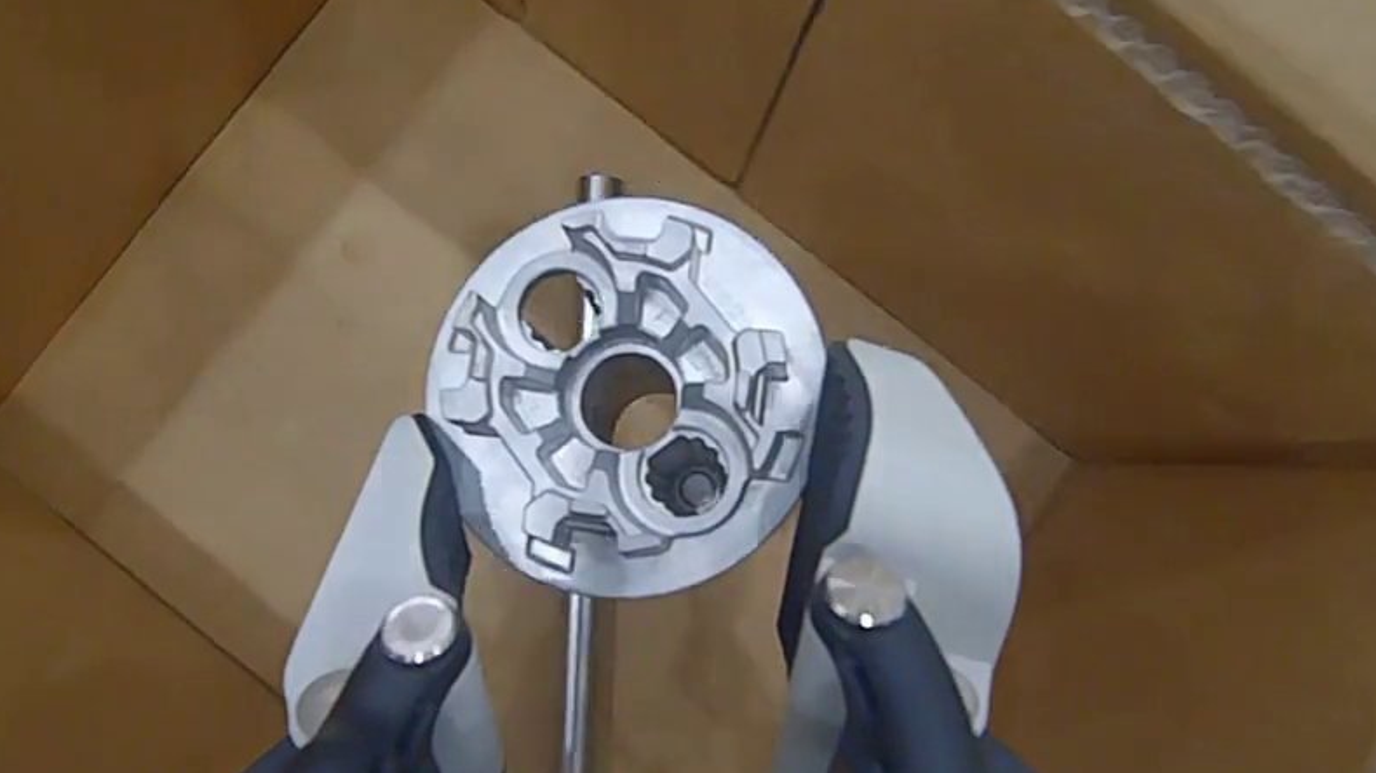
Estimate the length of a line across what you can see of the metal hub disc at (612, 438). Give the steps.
Real span ≈ 5.9 cm
Endpoints: (584, 593), (658, 199)
Span in the image = √((658 - 584)² + (593 - 199)²) = 401 px
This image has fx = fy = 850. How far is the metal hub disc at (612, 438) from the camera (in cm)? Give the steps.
Distance from the camera = focal length × real span / span in the image = 850 × 5.9 / 401 = 12.5 cm
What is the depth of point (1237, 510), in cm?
19.1
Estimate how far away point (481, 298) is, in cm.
12.5
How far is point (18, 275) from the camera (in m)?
0.235
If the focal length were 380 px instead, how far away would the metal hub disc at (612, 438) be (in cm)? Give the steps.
Distance from the camera = focal length × real span / span in the image = 380 × 5.9 / 401 = 5.6 cm
